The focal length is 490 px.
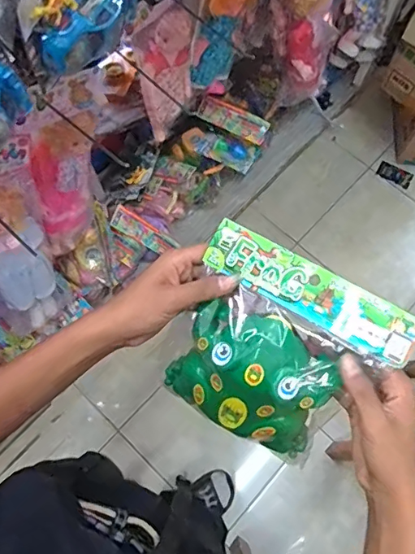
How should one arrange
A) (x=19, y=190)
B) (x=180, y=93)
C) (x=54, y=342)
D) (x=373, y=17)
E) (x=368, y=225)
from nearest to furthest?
(x=54, y=342) → (x=19, y=190) → (x=180, y=93) → (x=373, y=17) → (x=368, y=225)

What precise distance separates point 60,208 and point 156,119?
0.310 metres

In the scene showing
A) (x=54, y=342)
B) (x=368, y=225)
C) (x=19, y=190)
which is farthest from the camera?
(x=368, y=225)

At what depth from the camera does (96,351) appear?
0.429 m

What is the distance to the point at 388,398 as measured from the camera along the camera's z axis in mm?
402

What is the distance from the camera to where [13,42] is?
566 mm

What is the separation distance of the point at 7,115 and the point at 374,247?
1267mm

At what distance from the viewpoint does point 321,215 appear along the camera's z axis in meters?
1.584

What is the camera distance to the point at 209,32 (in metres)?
1.076

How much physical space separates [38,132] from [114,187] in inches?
21.33

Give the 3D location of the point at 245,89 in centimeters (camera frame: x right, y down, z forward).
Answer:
(12.2, -60.0, 153.8)

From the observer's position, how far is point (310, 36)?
1.170 metres

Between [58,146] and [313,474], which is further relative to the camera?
[313,474]

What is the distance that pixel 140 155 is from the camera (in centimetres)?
134.5

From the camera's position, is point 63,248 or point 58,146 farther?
point 63,248

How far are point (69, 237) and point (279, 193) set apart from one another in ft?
2.429

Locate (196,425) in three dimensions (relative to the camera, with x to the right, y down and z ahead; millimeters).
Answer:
(-36, 461, 1531)

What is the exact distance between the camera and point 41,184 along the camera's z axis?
3.275ft

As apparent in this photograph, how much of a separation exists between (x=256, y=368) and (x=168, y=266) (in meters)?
0.117

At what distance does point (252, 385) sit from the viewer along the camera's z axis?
1.369 ft

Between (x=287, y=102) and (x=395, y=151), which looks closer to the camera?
(x=287, y=102)

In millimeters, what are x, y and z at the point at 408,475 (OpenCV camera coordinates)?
(156, 154, 381)

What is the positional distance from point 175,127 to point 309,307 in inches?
42.93
